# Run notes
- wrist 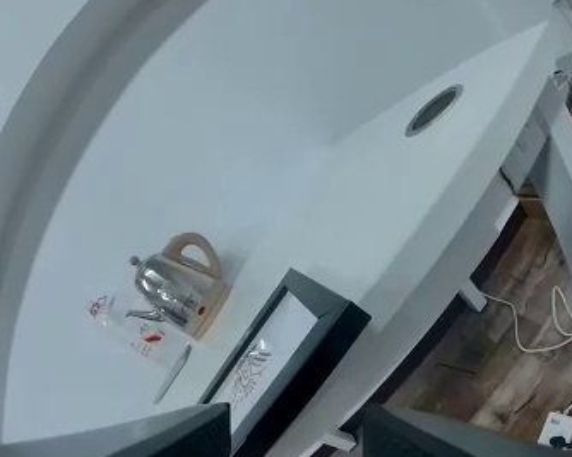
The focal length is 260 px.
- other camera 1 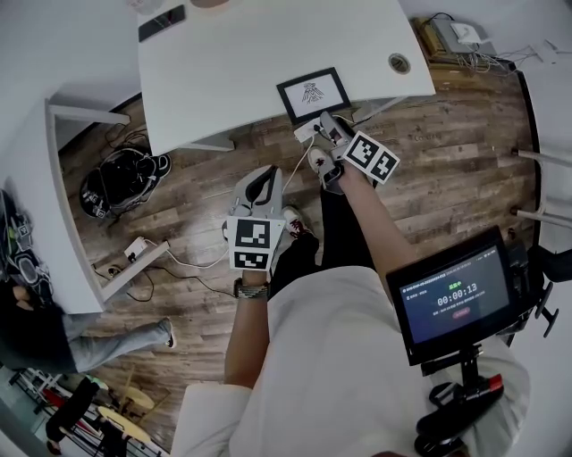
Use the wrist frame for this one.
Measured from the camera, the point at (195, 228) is 0.665 meters away.
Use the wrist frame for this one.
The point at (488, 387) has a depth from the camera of 0.555 meters.
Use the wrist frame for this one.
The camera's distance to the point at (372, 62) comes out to 0.667 meters.
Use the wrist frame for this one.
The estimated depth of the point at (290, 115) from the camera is 0.661 meters.
